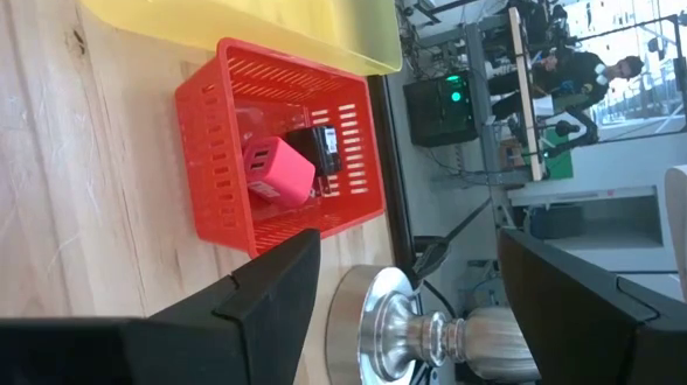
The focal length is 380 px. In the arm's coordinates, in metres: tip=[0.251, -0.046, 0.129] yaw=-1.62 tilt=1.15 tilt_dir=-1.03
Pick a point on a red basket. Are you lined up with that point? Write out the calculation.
Red basket: at (275, 165)
Where the gripper would land, going straight down: (113, 240)
Error right in the image ~ 0.073 m
Error up in the image ~ 0.048 m
Image right, in the arm's axes = (cos(yaw), sin(yaw)) = (cos(-1.62), sin(-1.62)) = (-0.049, -0.999)
Image up, in the arm's axes = (-sin(yaw), cos(yaw)) = (0.999, -0.049)
Move = error right * image right + error up * image up = 0.073 * (-0.049, -0.999) + 0.048 * (0.999, -0.049) = (0.044, -0.075) m
Target = tip + move = (0.251, -0.046) + (0.044, -0.075) = (0.295, -0.121) m
Distance to move = sqrt(0.044**2 + (-0.075)**2) = 0.087 m
Lined up (within 0.02 m)? 0.087 >= 0.02, so no
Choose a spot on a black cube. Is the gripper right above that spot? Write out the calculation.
Black cube: at (318, 149)
Where the gripper would land, going straight down: (113, 240)
Error right in the image ~ 0.122 m
Error up in the image ~ 0.069 m
Image right, in the arm's axes = (cos(yaw), sin(yaw)) = (cos(-1.62), sin(-1.62)) = (-0.049, -0.999)
Image up, in the arm's axes = (-sin(yaw), cos(yaw)) = (0.999, -0.049)
Move = error right * image right + error up * image up = 0.122 * (-0.049, -0.999) + 0.069 * (0.999, -0.049) = (0.063, -0.125) m
Target = tip + move = (0.251, -0.046) + (0.063, -0.125) = (0.314, -0.171) m
Distance to move = sqrt(0.063**2 + (-0.125)**2) = 0.140 m
Lined up (within 0.02 m)? 0.140 >= 0.02, so no
